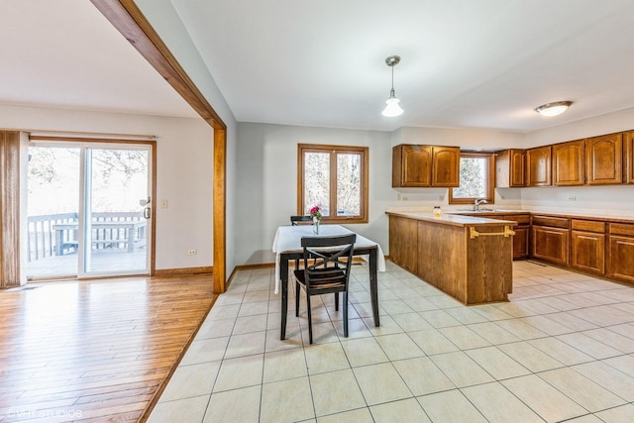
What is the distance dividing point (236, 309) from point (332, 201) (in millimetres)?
2473

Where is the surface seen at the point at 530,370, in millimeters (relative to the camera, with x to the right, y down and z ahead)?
(1535, 1140, 1750)

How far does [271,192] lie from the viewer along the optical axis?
4207mm

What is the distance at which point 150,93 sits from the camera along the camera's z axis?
2.94 m

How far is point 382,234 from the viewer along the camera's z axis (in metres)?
4.66

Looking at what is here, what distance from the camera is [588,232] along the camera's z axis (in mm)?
3678

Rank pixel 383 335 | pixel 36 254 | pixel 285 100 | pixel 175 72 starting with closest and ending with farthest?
pixel 175 72 → pixel 383 335 → pixel 285 100 → pixel 36 254

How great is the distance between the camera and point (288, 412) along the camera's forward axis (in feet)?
4.71

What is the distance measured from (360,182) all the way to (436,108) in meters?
1.71

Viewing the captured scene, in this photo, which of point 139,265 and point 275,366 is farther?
point 139,265

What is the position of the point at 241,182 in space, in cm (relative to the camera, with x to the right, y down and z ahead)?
(-128, -49, 411)

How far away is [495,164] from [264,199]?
15.4 feet

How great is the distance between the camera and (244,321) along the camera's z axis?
8.07ft

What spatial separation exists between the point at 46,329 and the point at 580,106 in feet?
22.3

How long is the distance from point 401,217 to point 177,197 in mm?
3669

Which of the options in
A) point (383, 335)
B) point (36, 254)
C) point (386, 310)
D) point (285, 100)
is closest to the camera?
point (383, 335)

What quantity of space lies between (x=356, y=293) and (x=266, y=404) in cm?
183

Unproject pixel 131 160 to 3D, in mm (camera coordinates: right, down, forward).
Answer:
(-2866, -779, 3754)

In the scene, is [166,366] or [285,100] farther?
[285,100]

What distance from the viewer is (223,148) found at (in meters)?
3.16

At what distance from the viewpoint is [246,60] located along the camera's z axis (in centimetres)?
229

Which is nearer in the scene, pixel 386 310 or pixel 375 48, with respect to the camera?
pixel 375 48

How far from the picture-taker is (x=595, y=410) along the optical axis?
1422 millimetres
